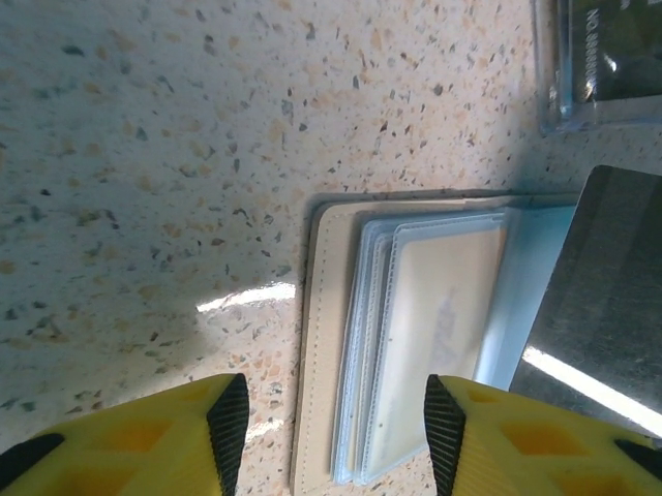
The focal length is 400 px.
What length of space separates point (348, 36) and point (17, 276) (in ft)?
0.290

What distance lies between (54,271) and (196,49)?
5.2 centimetres

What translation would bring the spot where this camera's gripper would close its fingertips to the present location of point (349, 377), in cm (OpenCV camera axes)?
(0.5, 0.7, 3.5)

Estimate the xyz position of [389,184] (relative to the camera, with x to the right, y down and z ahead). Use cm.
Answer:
(1.7, -1.9, 12.0)

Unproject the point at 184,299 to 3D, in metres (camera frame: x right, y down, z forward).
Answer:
(-0.035, 0.012, 0.096)

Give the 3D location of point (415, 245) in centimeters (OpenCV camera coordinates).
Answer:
(2.6, -0.1, 12.4)

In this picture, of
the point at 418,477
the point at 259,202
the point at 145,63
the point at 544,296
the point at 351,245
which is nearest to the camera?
the point at 145,63

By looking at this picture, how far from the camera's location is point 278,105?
0.307 ft

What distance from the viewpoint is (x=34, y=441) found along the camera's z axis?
0.061 meters

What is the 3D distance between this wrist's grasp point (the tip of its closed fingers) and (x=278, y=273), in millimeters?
35

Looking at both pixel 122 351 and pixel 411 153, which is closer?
pixel 122 351

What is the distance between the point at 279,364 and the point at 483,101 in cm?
10.6

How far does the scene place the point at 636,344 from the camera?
0.398 feet

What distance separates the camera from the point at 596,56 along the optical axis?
0.446ft

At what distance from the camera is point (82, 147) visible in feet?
0.245

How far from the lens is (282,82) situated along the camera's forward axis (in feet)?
0.303

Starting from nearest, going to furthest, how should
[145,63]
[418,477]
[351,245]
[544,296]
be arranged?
1. [145,63]
2. [351,245]
3. [544,296]
4. [418,477]

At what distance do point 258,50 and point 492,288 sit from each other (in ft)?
0.394

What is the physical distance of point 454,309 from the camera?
14.5 centimetres

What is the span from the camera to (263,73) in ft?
0.293

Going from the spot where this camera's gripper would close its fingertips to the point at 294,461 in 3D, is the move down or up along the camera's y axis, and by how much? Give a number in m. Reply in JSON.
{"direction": "down", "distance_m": 0.039}

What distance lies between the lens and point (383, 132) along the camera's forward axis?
0.113m

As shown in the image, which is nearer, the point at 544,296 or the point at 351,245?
the point at 351,245

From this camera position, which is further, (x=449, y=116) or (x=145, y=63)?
(x=449, y=116)

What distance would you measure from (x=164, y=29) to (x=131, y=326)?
6.3 cm

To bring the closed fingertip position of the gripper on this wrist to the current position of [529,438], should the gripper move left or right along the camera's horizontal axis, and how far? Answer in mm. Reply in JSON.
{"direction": "right", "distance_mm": 33}

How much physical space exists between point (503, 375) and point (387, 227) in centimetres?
10.8
